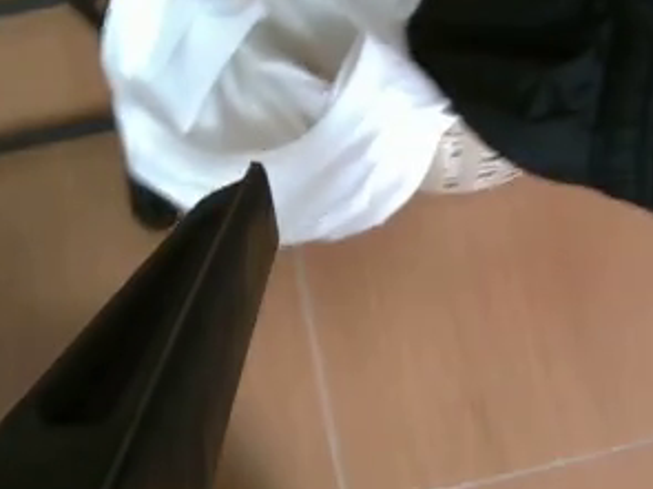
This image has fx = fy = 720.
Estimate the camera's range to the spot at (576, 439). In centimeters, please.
approx. 70.5 centimeters
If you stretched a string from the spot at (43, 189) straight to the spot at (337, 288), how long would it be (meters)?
approx. 0.339 meters
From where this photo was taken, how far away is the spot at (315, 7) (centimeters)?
approx. 48.7 centimeters
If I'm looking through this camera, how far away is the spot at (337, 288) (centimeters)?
approx. 77.7 centimeters
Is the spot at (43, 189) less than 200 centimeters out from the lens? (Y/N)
Y
